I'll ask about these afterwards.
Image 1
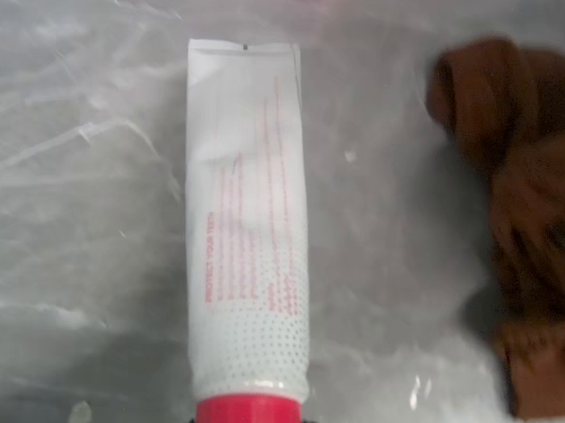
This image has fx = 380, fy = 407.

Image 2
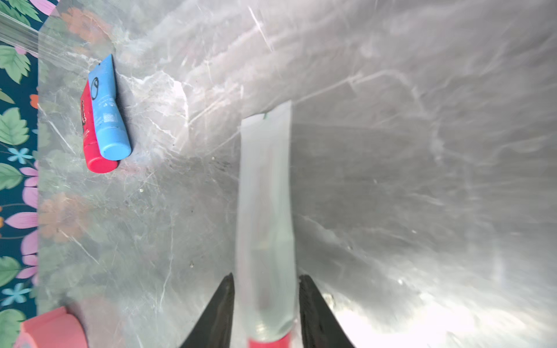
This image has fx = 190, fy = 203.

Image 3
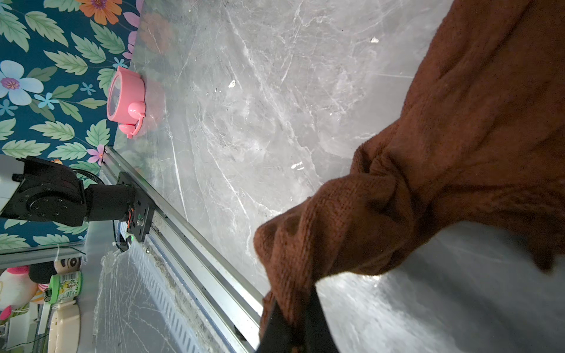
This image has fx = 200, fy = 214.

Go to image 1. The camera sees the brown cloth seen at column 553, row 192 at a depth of 12.9cm.
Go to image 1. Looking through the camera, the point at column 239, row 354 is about 9.2cm away.
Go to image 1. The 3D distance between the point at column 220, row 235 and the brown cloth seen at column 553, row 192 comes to 10.8cm.
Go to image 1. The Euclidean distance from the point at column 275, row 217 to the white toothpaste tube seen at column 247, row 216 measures 0.8cm.
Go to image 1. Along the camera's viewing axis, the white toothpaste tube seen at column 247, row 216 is 11.0cm out.
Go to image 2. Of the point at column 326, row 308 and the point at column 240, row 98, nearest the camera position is the point at column 326, row 308.
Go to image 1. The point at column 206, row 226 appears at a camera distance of 10.9cm.
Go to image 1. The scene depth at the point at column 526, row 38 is 25.4cm.
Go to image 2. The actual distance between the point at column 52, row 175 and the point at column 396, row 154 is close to 49.3cm.
